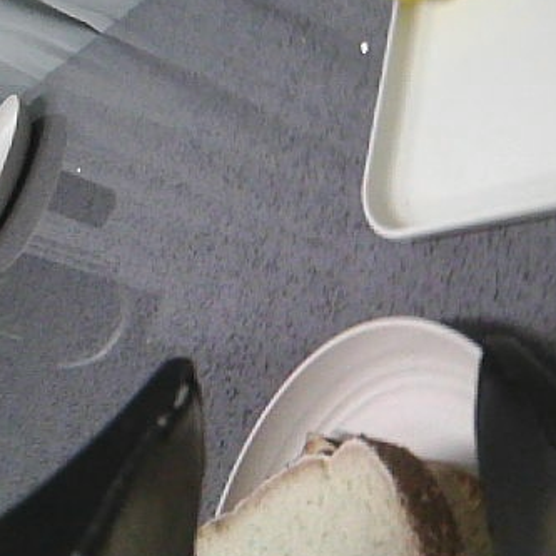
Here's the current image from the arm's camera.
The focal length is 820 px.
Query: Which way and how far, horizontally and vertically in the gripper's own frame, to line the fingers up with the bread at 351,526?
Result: right: 0.3 cm and down: 10.3 cm
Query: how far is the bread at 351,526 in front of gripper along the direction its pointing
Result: 8.9 cm
